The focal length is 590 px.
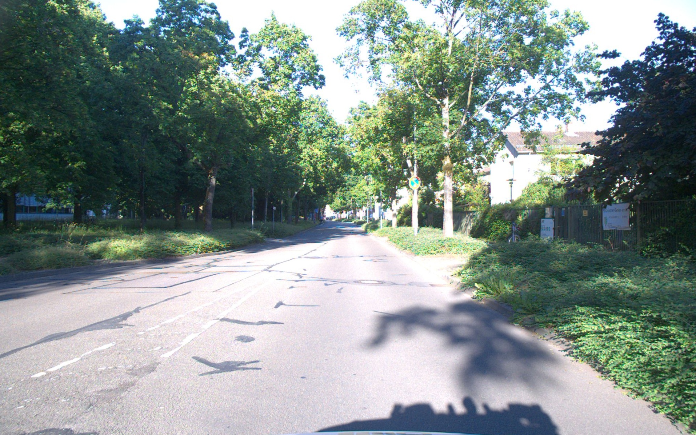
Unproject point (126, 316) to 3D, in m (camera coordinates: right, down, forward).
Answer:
(-3.27, 1.39, 8.69)

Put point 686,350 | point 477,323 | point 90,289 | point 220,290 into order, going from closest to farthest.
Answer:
point 686,350 < point 477,323 < point 220,290 < point 90,289

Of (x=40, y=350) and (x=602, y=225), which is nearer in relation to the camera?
(x=40, y=350)

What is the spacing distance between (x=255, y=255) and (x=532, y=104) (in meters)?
12.6

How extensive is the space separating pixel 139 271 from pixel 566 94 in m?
16.5

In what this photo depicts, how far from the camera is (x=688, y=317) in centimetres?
529

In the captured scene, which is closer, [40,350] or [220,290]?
[40,350]

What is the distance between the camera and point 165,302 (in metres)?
10.2

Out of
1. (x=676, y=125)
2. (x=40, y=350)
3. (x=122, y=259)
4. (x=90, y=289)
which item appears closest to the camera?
(x=40, y=350)

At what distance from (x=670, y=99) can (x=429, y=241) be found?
11084mm

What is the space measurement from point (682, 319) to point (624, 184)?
34.5 ft

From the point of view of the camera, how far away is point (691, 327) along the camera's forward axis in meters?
5.14

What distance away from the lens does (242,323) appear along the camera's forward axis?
8.46m

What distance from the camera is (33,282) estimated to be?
593 inches

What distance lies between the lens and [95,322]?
8453mm

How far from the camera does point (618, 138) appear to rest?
15308 mm

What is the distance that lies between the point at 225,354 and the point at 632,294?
468cm

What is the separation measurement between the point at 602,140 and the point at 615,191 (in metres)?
1.91

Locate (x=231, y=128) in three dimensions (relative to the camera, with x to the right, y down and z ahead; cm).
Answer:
(-614, -450, 3109)

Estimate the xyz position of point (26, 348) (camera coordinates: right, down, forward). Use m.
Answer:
(-3.66, 1.42, 6.72)

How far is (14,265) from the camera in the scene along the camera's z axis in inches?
701

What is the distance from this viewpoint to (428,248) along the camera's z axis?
2259 cm
